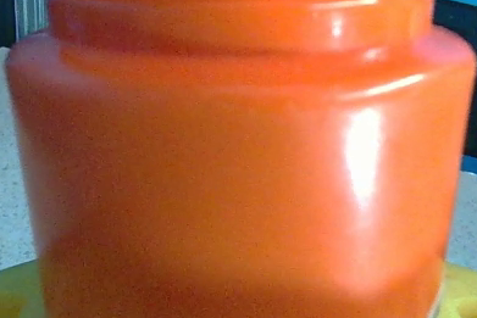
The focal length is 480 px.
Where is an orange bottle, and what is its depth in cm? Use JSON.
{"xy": [240, 98], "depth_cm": 4.3}
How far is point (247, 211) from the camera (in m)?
0.046
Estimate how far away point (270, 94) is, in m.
0.044
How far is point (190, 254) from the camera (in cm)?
4.7
